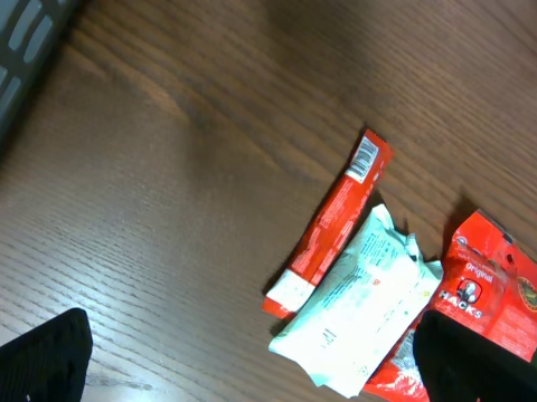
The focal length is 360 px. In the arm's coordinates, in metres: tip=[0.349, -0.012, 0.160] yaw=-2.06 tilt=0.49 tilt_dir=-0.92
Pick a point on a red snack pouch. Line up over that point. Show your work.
Red snack pouch: pixel (320, 246)
Spot straight below the gripper: (196, 245)
Offset right in the image ≈ 0.090 m
Offset up in the image ≈ -0.001 m
Image right, in the arm's axes = (cos(yaw), sin(yaw)) = (cos(-2.06), sin(-2.06)) = (-0.470, -0.883)
Image up, in the arm's axes = (-sin(yaw), cos(yaw)) = (0.883, -0.470)
Move = offset right × image right + offset up × image up = 0.090 × (-0.470, -0.883) + (-0.001) × (0.883, -0.470) = (-0.043, -0.079) m
Target = tip + move = (0.349, -0.012) + (-0.043, -0.079) = (0.306, -0.091) m
Distance to move = √((-0.043)² + (-0.079)²) = 0.090 m
Lined up to begin with (within 0.02 m)? 0.090 ≥ 0.02, so no
